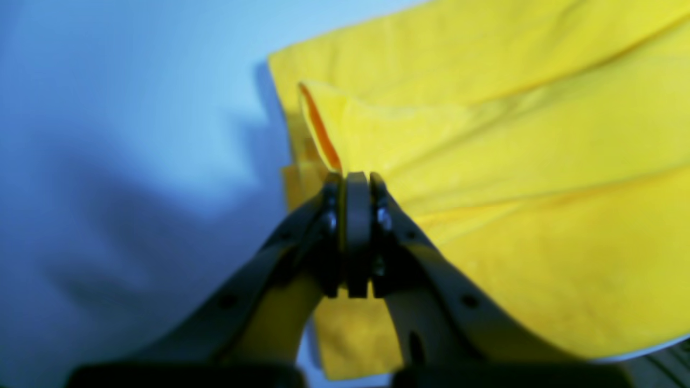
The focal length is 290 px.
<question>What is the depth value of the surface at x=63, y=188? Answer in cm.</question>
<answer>24.2</answer>
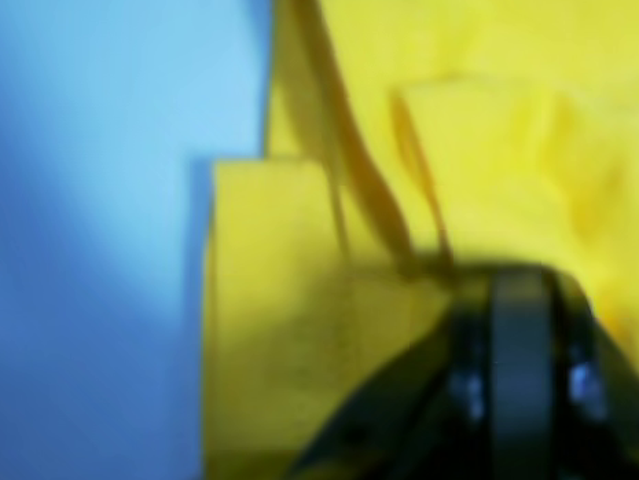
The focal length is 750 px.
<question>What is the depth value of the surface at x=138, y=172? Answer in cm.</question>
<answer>15.4</answer>
